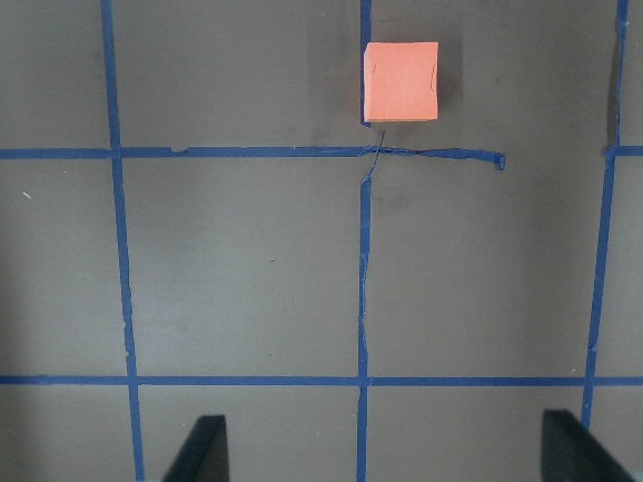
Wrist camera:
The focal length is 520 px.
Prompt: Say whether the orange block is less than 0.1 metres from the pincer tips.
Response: Nope

